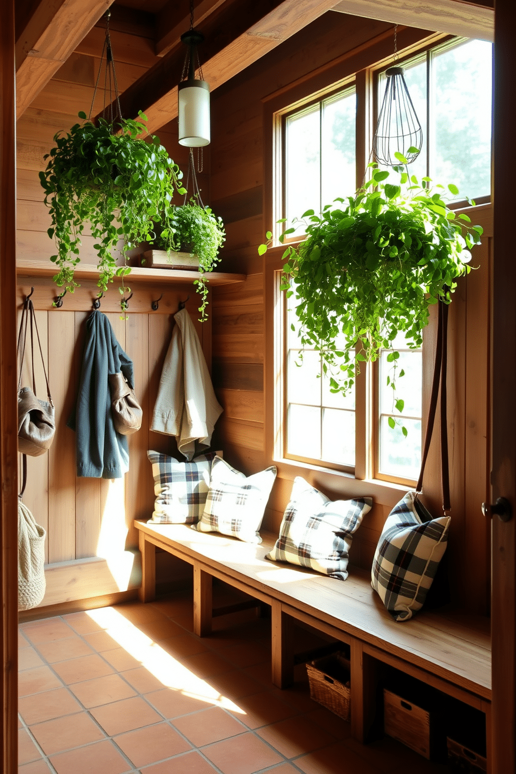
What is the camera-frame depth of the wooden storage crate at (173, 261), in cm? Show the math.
Edge pixels: (142, 257), (198, 261)
Physical span across the view ≈ 31.7 cm
Span in the image = √((198 - 142)² + (261 - 257)²) = 56 px
Focal length ≈ 680 px
Distance from the camera = focal length · physical span / span in the image = 680 · 31.7 / 56 = 384.9 cm
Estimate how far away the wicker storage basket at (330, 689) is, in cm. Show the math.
Edge pixels: (339, 650), (340, 717)
Physical span across the view ≈ 27.8 cm
Span in the image = √((340 - 339)² + (717 - 650)²) = 67 px
Distance from the camera = focal length · physical span / span in the image = 680 · 27.8 / 67 = 282.1 cm
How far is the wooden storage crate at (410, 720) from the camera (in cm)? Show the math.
Edge pixels: (384, 689), (428, 759)
Physical span across the view ≈ 30.4 cm
Span in the image = √((428 - 384)² + (759 - 689)²) = 83 px
Distance from the camera = focal length · physical span / span in the image = 680 · 30.4 / 83 = 249.1 cm
